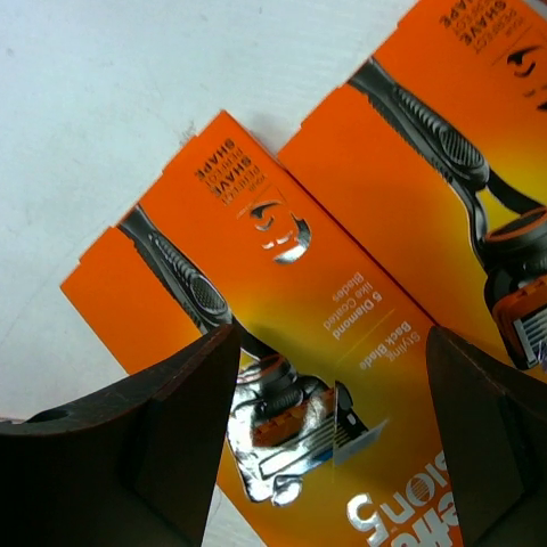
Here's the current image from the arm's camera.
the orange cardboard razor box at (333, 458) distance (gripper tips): 2 in
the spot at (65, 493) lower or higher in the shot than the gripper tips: lower
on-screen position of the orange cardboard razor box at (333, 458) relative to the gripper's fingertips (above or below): below
